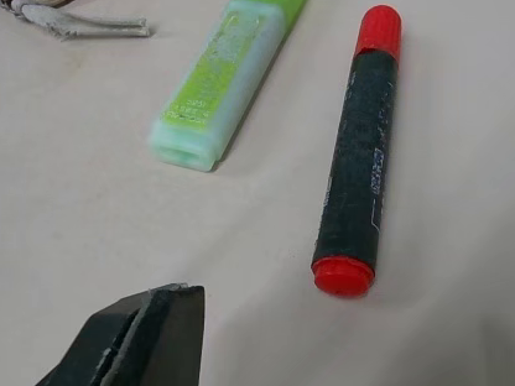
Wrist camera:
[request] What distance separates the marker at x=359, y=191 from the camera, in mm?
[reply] 131 millimeters
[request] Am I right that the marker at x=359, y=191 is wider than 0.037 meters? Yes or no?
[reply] no
